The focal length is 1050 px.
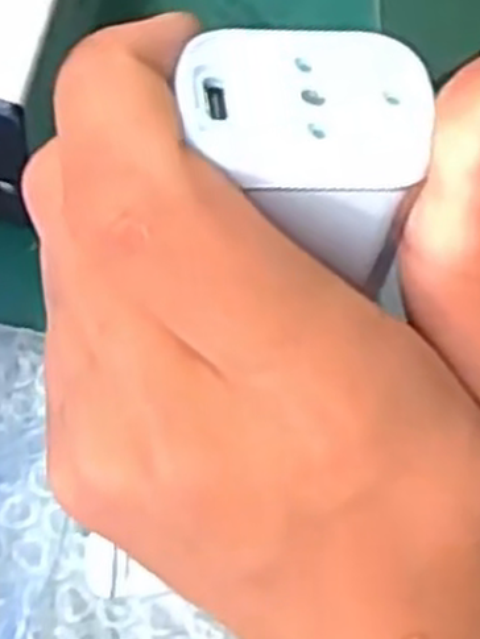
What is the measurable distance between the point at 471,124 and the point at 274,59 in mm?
33

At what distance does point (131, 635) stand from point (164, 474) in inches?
4.61

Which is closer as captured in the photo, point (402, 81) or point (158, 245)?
point (158, 245)

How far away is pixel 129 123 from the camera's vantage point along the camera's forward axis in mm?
146

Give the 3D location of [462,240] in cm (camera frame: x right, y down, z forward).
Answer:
(3.2, -1.1, 15.7)

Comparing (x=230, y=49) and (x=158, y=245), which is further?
(x=230, y=49)

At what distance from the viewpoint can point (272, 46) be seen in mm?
166

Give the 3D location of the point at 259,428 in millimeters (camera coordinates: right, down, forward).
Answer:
(3, 16, 157)

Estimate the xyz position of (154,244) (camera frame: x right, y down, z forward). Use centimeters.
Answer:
(-1.2, -1.0, 14.3)

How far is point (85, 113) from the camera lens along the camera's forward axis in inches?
5.79

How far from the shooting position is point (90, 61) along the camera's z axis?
0.152m

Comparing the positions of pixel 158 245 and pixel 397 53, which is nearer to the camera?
pixel 158 245

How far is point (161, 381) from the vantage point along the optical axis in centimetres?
16.1

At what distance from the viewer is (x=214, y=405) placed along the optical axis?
15.7 centimetres

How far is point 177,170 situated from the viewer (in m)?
0.144

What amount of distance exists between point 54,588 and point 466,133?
0.172 meters

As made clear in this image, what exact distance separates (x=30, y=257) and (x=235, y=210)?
0.160 m

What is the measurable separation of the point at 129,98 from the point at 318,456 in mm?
59

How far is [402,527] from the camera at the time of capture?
172 millimetres

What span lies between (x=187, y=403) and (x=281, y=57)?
0.055 meters

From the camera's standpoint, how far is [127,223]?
0.142 meters
